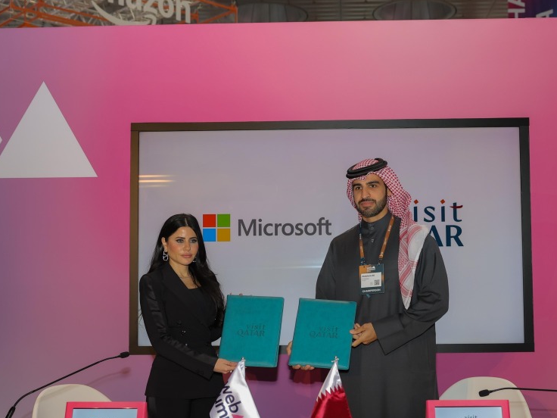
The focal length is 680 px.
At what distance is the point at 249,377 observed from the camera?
409 cm

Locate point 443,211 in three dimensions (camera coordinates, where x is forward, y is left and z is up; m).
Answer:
(4.02, -1.00, -0.02)

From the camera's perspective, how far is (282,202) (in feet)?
13.6

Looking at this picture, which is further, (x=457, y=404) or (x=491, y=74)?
(x=491, y=74)

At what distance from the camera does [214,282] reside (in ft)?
11.4

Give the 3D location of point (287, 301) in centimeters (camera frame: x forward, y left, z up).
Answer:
(412, -5, -57)

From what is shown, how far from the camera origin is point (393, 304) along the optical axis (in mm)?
3335

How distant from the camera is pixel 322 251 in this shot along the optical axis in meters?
4.10

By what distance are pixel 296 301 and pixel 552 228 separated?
1.62m

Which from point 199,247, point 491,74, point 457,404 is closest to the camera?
point 457,404

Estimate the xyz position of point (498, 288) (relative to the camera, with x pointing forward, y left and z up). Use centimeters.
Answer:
(395, -132, -47)

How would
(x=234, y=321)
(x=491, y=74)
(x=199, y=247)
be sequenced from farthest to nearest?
(x=491, y=74)
(x=199, y=247)
(x=234, y=321)

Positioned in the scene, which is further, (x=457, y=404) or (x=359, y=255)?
(x=359, y=255)

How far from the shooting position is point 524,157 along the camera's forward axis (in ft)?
13.1

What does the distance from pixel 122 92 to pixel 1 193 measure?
3.21 ft

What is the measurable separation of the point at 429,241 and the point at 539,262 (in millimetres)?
1022

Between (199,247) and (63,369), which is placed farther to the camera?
(63,369)

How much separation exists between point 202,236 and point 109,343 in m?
1.00

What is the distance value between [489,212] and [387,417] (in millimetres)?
1438

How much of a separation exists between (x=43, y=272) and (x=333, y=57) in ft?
7.30

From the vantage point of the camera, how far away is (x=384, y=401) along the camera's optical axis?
10.9 feet

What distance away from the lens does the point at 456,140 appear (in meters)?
4.06

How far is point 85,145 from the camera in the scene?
14.1 feet
